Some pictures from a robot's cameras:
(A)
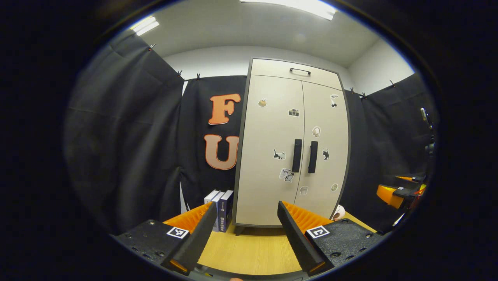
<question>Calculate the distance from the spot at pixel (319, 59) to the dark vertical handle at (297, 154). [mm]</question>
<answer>1838</answer>
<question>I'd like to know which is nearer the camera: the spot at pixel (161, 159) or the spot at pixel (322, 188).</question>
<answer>spot at pixel (322, 188)</answer>
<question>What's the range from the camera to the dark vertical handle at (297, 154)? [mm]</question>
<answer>457</answer>
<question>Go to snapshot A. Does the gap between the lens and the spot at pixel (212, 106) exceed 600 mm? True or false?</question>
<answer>true</answer>
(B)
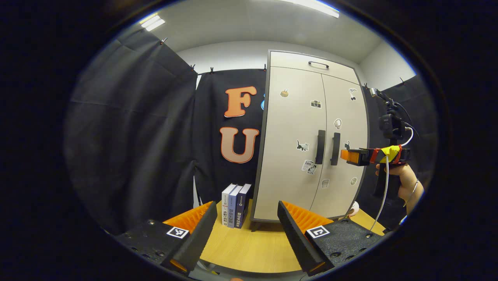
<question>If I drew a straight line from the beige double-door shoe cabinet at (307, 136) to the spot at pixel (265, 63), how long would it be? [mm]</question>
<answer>1128</answer>
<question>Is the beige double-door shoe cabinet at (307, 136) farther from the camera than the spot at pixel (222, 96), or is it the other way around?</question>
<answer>spot at pixel (222, 96)</answer>
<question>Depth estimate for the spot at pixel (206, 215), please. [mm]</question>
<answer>107</answer>
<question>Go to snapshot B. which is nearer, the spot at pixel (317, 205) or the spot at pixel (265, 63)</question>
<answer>spot at pixel (317, 205)</answer>
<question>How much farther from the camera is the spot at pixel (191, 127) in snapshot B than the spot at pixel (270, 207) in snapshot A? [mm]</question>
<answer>532</answer>
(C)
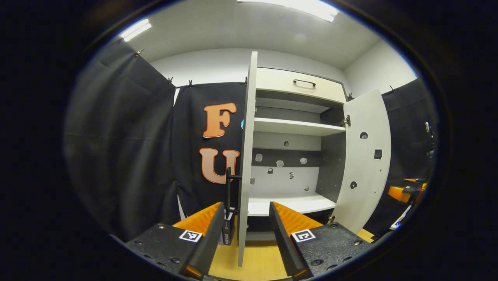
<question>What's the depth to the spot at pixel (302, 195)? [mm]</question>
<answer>636</answer>
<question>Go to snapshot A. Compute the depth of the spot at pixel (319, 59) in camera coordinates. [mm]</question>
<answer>1198</answer>
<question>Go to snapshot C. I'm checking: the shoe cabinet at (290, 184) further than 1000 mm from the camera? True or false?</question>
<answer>false</answer>
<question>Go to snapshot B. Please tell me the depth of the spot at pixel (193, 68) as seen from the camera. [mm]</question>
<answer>950</answer>
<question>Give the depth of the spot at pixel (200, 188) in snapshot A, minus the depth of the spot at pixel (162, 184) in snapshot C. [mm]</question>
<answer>306</answer>
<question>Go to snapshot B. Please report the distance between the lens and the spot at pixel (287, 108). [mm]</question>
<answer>475</answer>
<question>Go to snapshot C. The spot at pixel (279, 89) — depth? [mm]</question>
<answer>460</answer>
